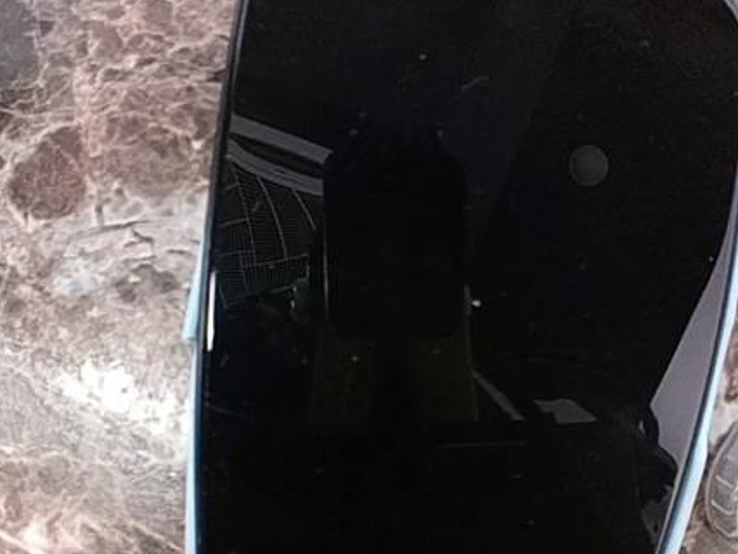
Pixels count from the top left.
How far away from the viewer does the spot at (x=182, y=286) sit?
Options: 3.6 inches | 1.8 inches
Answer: 3.6 inches
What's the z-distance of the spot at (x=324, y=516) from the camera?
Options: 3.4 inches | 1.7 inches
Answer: 3.4 inches
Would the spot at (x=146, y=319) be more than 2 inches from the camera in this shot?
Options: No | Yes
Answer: Yes
